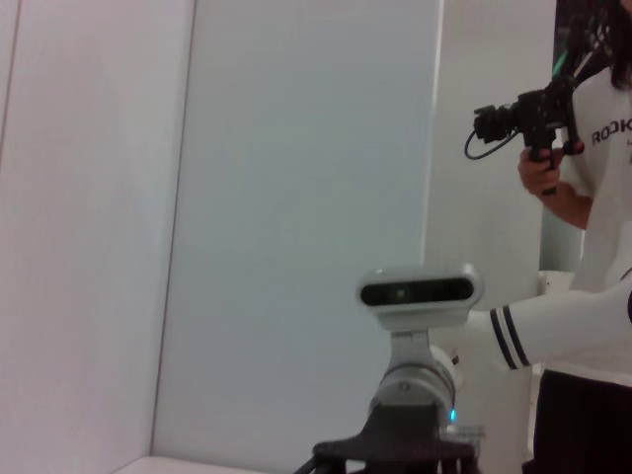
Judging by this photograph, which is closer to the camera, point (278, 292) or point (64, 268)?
point (64, 268)

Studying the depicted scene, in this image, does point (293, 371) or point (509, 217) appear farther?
point (509, 217)

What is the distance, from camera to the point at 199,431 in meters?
0.91

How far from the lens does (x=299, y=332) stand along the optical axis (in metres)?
0.89

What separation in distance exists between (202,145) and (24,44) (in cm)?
36.4

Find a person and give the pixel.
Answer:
[610, 183]

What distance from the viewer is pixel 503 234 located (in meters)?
1.82

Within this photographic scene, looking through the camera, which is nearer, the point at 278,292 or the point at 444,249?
the point at 278,292

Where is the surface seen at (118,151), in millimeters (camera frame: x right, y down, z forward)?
(-241, -111, 765)

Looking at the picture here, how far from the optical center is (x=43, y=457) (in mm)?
664

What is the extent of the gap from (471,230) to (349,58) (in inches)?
41.56

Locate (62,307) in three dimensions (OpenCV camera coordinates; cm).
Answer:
(-27.5, 7.6, 67.6)

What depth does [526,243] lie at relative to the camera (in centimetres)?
181.3

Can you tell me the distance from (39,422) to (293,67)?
58.9 centimetres

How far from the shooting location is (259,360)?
2.958 feet

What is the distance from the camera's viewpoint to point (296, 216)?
901 mm

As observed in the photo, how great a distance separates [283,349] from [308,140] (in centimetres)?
31.5

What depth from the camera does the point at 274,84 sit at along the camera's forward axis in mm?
915
